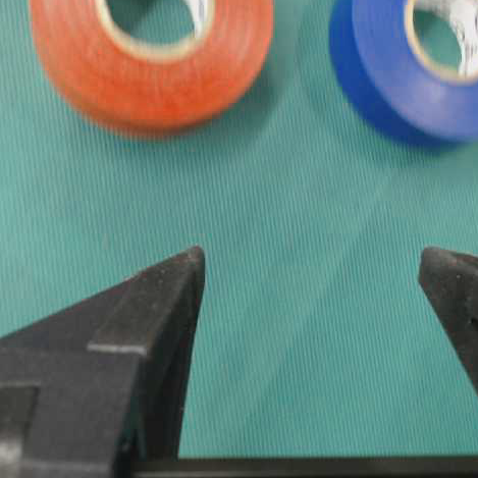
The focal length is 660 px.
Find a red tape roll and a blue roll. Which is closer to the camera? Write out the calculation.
Red tape roll: pixel (151, 50), depth ≈ 19.9 cm
Blue roll: pixel (441, 56), depth ≈ 24.2 cm
Compare the depths: 19.9 < 24.2
Answer: red tape roll
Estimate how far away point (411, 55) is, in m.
0.22
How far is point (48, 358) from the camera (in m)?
0.09
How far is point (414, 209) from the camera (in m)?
0.23
